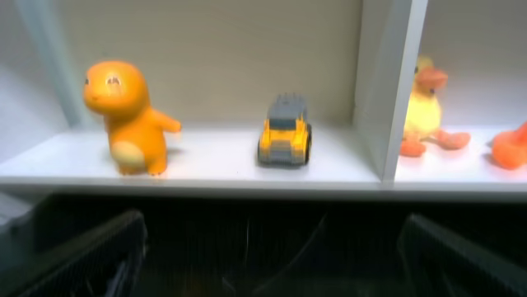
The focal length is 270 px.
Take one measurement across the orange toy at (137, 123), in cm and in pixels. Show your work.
True size ~ 14.0 cm
Edge pixels: (107, 61), (161, 171)
Size in pixels = sqrt((161 - 107)**2 + (171 - 61)**2) = 123 px
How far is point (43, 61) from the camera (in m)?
0.46
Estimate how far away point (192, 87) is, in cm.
47.0
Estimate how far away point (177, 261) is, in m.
0.34
